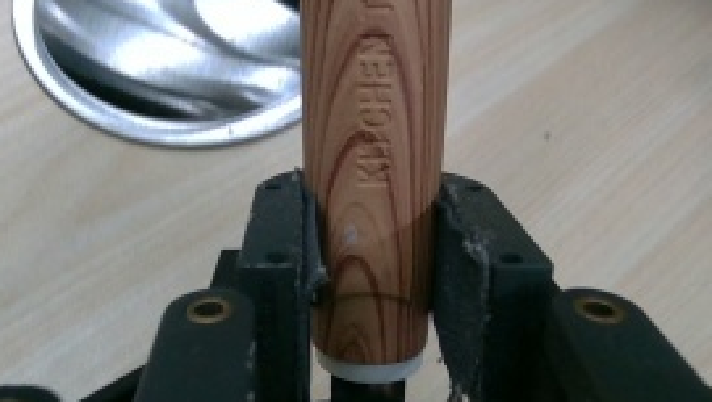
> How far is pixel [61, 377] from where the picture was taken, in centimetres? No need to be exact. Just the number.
19
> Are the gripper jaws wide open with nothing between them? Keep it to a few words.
No, they're holding something
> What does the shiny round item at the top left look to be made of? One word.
Metal
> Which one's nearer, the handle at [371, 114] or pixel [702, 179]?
handle at [371, 114]
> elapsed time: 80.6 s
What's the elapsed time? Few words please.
80.6 s
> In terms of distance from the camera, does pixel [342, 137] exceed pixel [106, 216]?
no
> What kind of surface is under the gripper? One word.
Table
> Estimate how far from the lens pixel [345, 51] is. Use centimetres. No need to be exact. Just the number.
9
